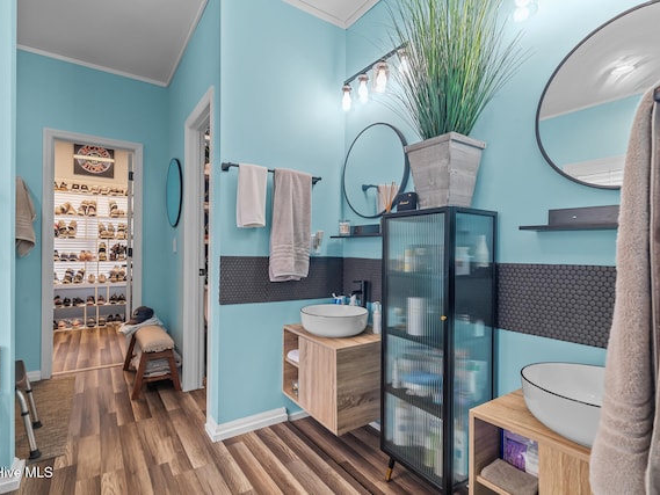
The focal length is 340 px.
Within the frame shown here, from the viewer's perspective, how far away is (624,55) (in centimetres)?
123

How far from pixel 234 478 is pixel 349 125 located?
2292 mm

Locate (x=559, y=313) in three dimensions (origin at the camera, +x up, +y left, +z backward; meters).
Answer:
(-0.26, -0.90, -1.39)

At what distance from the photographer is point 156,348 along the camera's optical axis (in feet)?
8.51

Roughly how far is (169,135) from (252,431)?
294 cm

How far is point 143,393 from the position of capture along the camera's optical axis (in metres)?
2.68

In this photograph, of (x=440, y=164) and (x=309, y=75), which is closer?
(x=440, y=164)

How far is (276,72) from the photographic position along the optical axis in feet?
7.42

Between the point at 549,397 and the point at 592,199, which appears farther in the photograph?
the point at 592,199

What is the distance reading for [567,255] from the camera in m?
1.36

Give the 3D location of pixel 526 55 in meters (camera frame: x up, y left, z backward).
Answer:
(0.84, -0.85, -1.52)

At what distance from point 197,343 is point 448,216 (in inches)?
90.9

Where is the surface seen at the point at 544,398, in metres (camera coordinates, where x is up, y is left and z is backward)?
(-0.45, -0.64, -1.05)

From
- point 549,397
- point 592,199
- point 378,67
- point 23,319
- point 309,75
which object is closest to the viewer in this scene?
point 549,397

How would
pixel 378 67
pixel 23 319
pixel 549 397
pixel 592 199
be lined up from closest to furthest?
pixel 549 397, pixel 592 199, pixel 378 67, pixel 23 319

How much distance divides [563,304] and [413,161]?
86cm

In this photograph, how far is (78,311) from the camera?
15.9 feet

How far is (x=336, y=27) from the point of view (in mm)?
2546

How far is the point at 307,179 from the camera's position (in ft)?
7.41

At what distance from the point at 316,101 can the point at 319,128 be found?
0.19 metres

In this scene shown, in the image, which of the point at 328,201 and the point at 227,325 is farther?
the point at 328,201

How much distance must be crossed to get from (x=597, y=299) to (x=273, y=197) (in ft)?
5.59

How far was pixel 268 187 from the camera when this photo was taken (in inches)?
88.3
